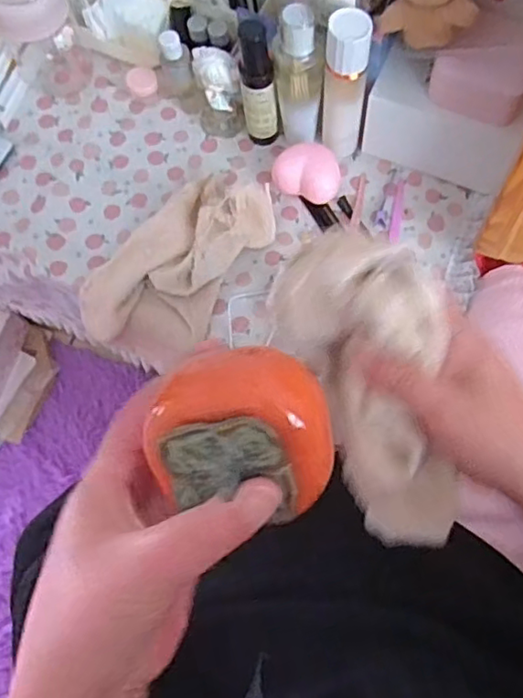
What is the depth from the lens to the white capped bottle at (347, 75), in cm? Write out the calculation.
Edges: (358, 8), (338, 161)
Physical size across the line of sight ≈ 16.3 cm
Size in pixels = sqrt((358 - 338)^2 + (161 - 8)^2) = 154 px
Focal length ≈ 590 px
Depth = focal length * physical size / size in pixels = 590 * 16.3 / 154 = 62.4 cm
